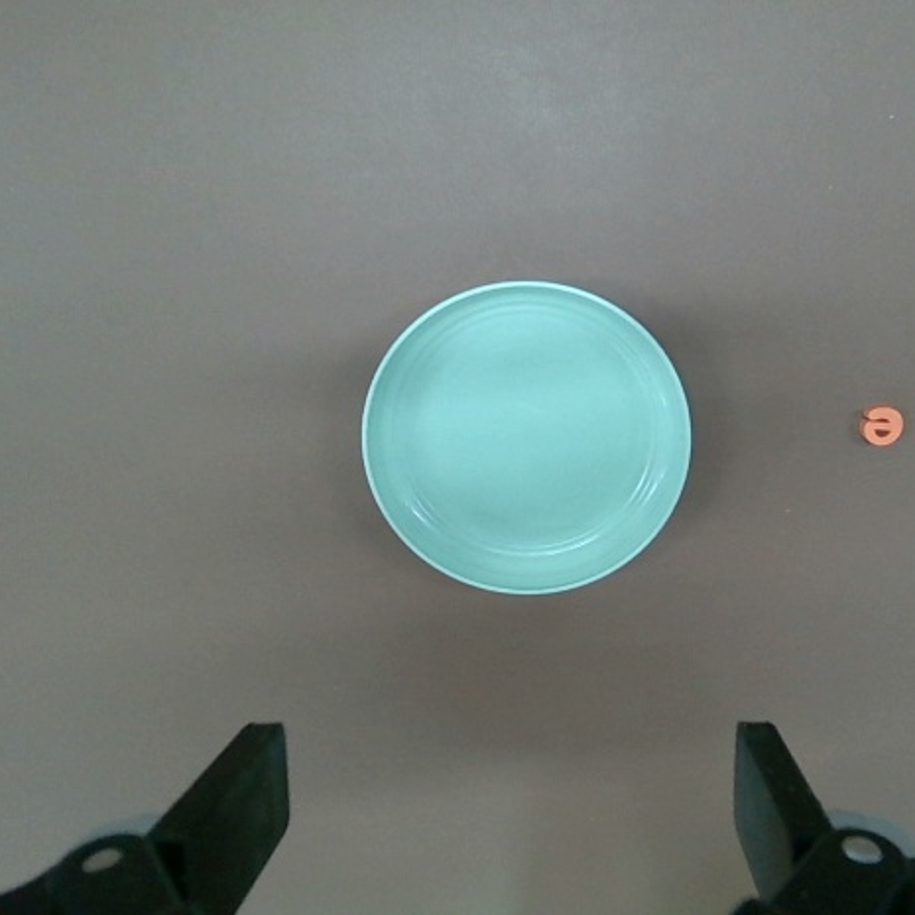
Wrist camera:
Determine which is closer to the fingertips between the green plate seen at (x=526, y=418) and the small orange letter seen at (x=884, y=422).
green plate
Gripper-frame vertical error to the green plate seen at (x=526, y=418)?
up by 5.5 cm
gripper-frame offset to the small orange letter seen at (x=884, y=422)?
right by 21.6 cm, up by 5.2 cm, forward by 32.6 cm
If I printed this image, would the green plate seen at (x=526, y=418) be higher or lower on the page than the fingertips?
higher
